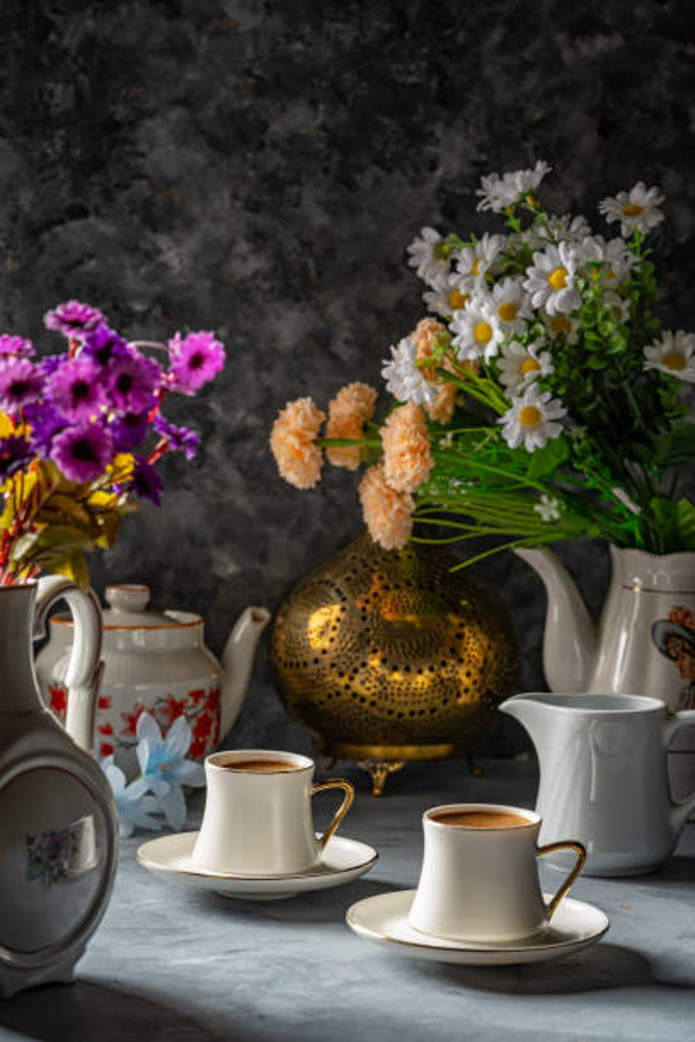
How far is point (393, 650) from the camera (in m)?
1.363
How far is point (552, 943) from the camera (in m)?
1.030
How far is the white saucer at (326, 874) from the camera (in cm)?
111.6
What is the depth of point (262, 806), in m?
1.109
